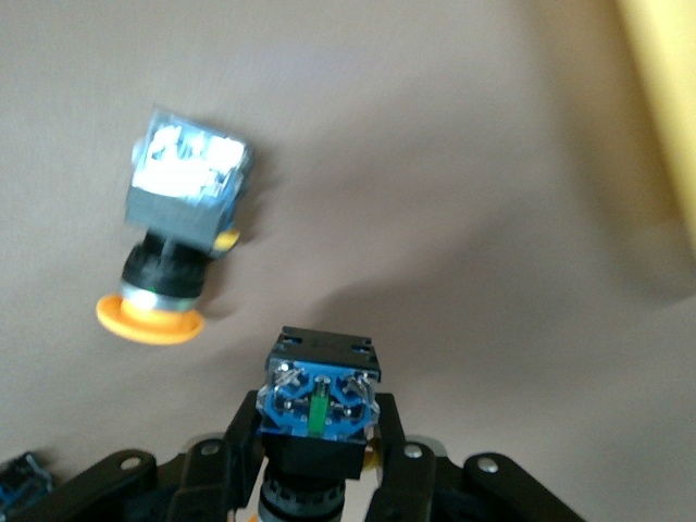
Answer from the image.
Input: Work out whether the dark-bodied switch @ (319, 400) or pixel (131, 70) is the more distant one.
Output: pixel (131, 70)
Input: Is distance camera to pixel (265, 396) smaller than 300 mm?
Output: yes
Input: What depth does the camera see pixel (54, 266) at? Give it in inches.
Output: approximately 7 in
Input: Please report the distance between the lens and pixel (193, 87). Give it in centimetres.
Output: approximately 17 cm
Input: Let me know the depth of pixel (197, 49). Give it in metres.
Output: approximately 0.16 m
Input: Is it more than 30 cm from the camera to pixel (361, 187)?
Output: no
